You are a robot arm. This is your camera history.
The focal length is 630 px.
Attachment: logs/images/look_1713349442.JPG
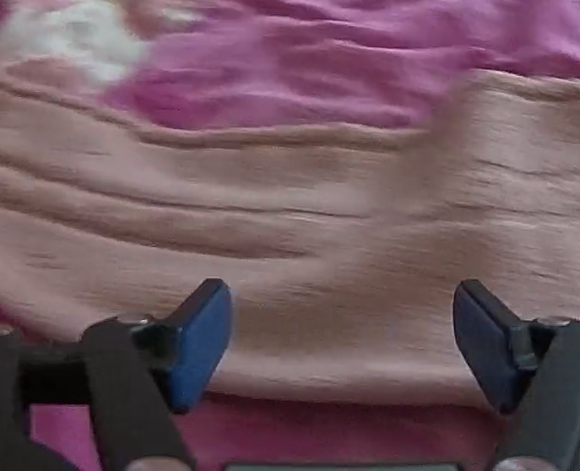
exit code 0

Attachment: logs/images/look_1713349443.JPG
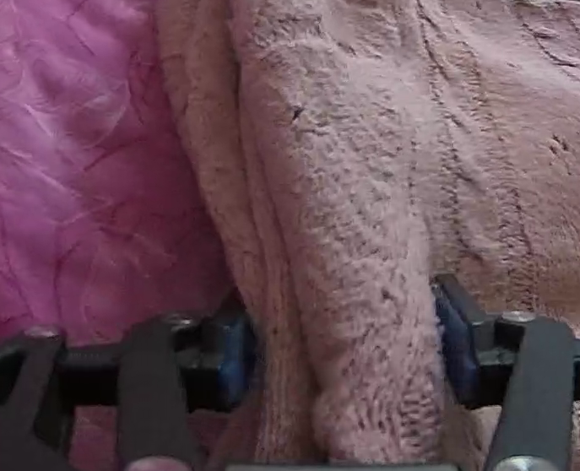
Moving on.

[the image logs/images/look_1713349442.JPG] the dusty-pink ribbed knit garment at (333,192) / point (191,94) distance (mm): 95
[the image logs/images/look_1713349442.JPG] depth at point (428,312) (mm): 221
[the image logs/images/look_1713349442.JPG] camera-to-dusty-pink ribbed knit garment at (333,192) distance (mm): 266
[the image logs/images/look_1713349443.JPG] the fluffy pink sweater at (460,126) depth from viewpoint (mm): 192
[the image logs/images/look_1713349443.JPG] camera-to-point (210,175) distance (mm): 155
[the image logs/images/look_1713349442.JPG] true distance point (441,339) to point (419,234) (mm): 41
